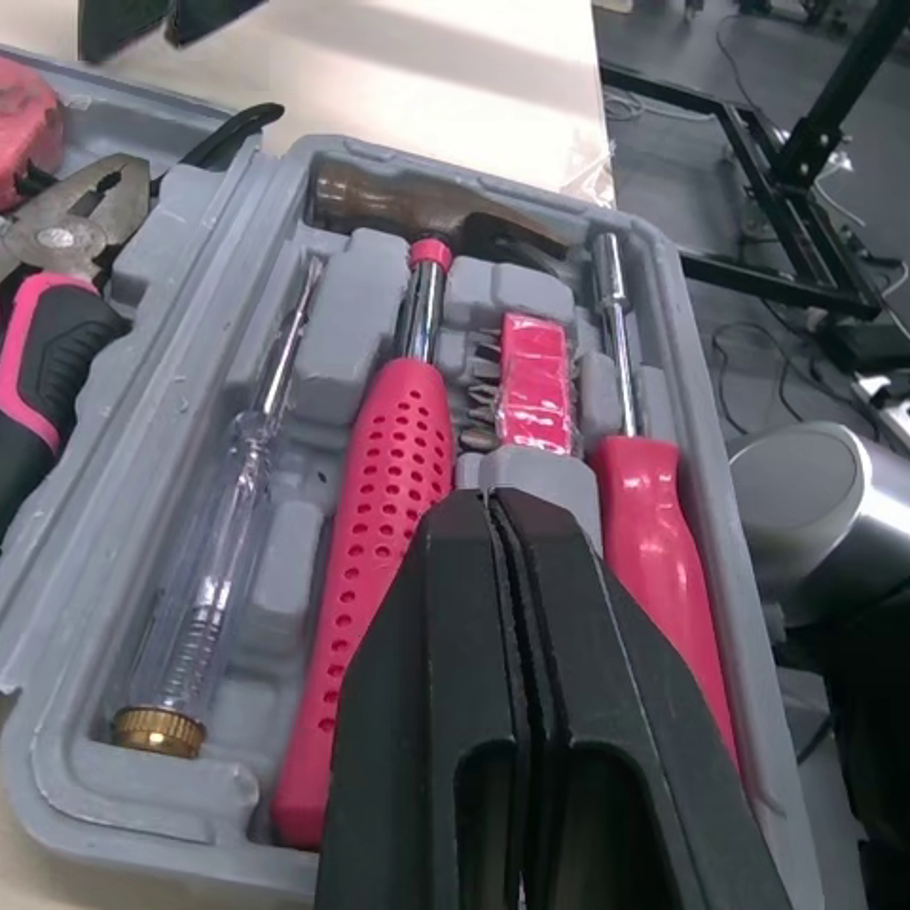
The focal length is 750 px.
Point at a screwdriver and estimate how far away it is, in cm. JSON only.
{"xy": [645, 535], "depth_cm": 14.8}
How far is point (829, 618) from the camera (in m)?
0.32
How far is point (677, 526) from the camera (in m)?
0.15
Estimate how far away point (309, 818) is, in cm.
10.1
